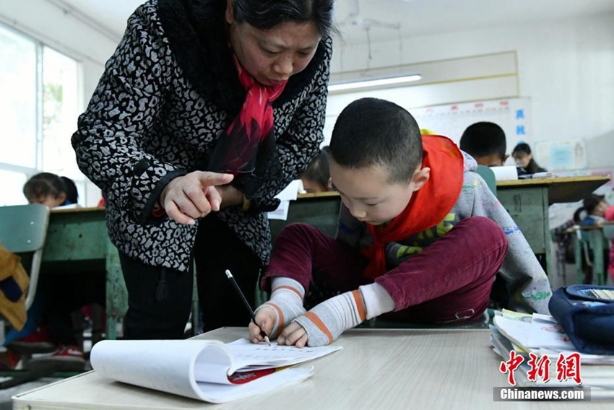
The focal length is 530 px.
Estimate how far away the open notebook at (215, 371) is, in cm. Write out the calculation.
Edges: (91, 349), (340, 349)
True size ≈ 27.0 cm
Size in the image = 340 - 91 = 249 px
Depth = focal length · true size / size in the image = 530 · 27.0 / 249 = 57.5 cm
